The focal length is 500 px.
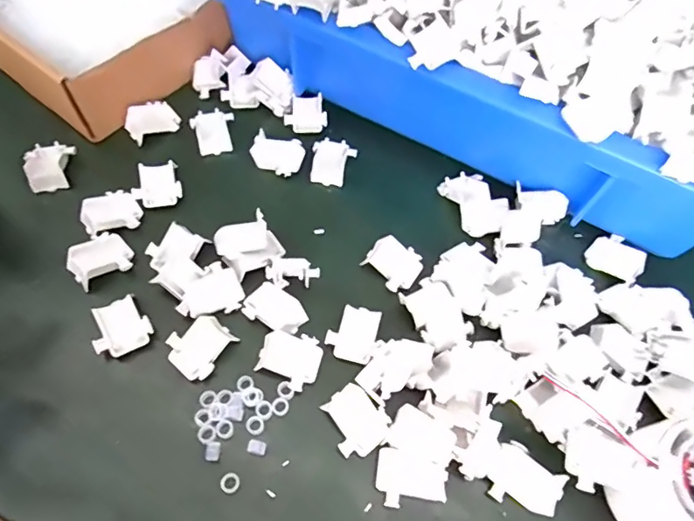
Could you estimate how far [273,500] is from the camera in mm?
242

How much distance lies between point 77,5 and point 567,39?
0.350 meters

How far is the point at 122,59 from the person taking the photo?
314 mm

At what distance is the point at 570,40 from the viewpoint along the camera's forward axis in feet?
0.844

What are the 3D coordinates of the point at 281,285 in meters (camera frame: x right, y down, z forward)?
(-0.038, 0.014, 0.289)

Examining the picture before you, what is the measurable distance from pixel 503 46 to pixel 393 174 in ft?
0.345

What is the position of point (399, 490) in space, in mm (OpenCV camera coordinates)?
(25, 113, 243)

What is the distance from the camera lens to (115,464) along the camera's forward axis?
0.807ft

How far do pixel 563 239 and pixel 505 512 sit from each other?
0.572 feet

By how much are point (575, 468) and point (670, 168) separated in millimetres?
153

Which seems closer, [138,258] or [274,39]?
[138,258]

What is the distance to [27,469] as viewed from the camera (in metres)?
0.244

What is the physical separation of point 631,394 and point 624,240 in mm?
102

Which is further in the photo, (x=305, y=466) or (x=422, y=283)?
(x=422, y=283)

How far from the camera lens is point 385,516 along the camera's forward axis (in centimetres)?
24.3

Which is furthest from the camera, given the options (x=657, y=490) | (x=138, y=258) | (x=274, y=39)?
(x=274, y=39)

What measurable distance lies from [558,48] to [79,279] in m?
0.293

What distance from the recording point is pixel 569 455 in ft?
0.779

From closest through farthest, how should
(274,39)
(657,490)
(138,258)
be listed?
(657,490) → (138,258) → (274,39)

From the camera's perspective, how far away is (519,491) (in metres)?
0.246

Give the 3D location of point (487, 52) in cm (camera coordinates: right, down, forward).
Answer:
(7.7, -11.3, 27.2)

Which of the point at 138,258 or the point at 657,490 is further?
the point at 138,258

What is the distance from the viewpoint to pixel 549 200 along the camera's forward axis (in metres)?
0.312
